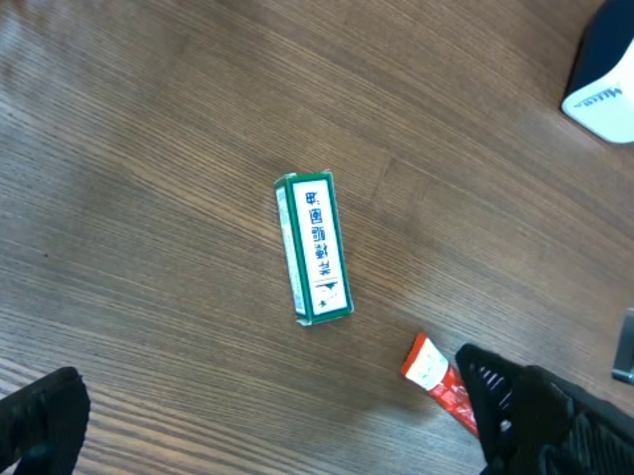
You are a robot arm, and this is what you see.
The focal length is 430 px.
Query: How far are you from the white printed label at pixel (317, 224)? Measure from the fingertips. (Unit: inches) No need to be exact. Use a full sentence.
Result: The white printed label at pixel (317, 224) sits 7 in from the gripper's fingertips.
Query: what's the forward distance to the green box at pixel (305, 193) from the fingertips along the tool axis
(Unit: inches) No need to be exact. Use a full sentence.
Result: Along where the gripper points, the separation between its tips and the green box is 7 in.
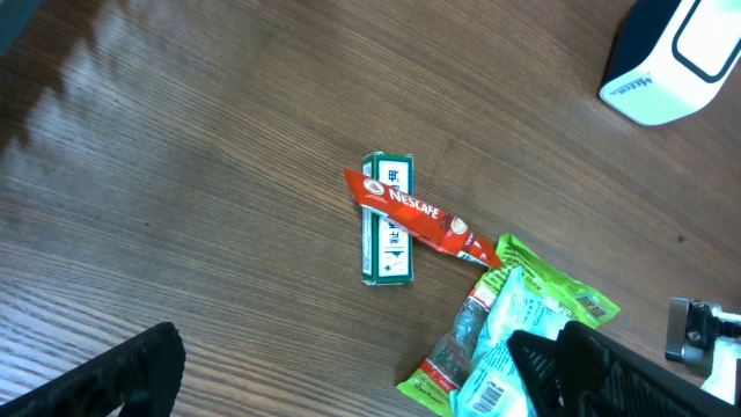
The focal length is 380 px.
Query: How far are you from the red sachet? Measure from the fingertips. (Unit: inches) No need to be exact. Use a full sentence.
Result: The red sachet sits 8 in from the gripper's fingertips.
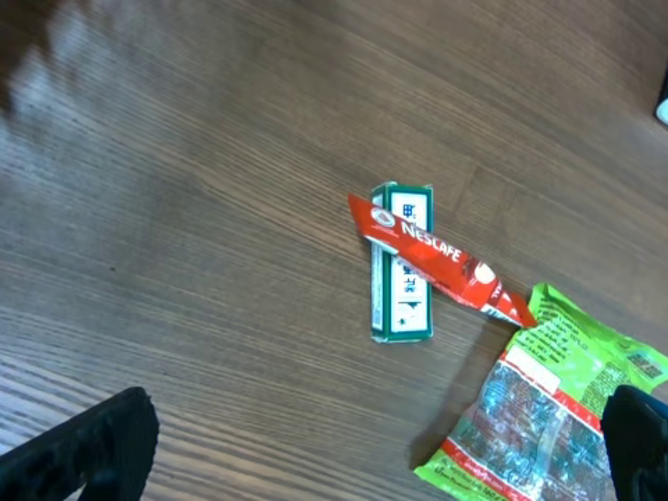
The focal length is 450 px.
Query: How far are you from the snack packet at pixel (522, 451)? Measure from the fingertips. (Unit: inches) No need to be exact. Use a full sentence.
Result: The snack packet at pixel (522, 451) sits 10 in from the gripper's fingertips.
